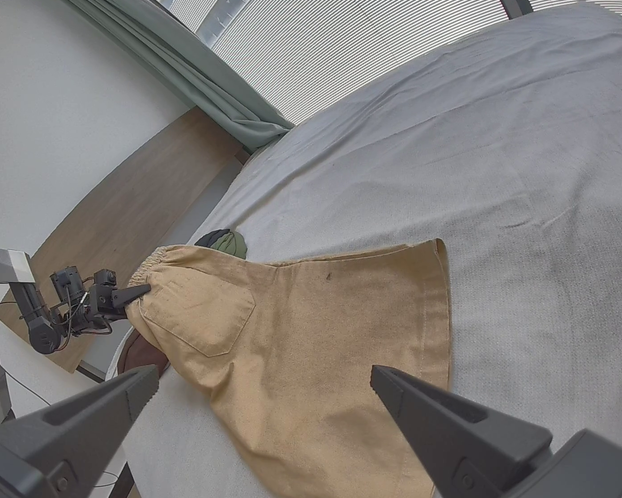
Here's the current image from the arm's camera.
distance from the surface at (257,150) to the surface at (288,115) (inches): 11
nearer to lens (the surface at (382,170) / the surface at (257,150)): surface at (382,170)
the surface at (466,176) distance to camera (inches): 10
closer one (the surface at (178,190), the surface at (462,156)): surface at (462,156)
